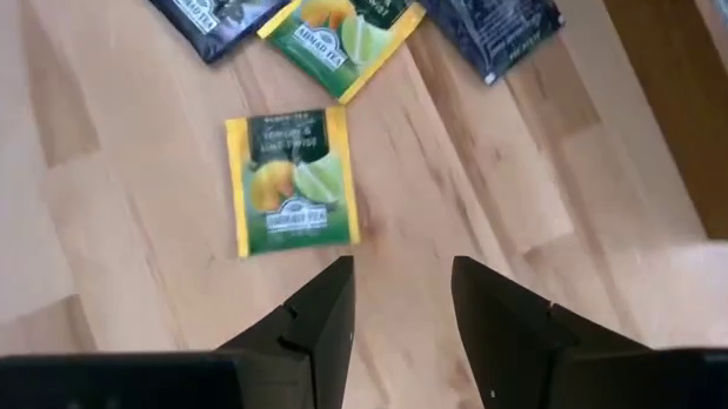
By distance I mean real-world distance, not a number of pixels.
what is distance between the point at column 492, row 206 and the point at column 498, row 287
Tell me briefly.
=> Best guess: 138 millimeters.
Any idea how far the point at column 360, row 368 is from the point at column 702, row 236? Tell me briefly.
=> ~208 millimeters
How far into the scene is the point at column 498, row 287, counting from the camera? Tell me briefly.
=> Around 82 millimeters.
Does the point at column 360, row 368 sit beyond the 300 millimeters mark from the camera? Return a boolean.
=> false
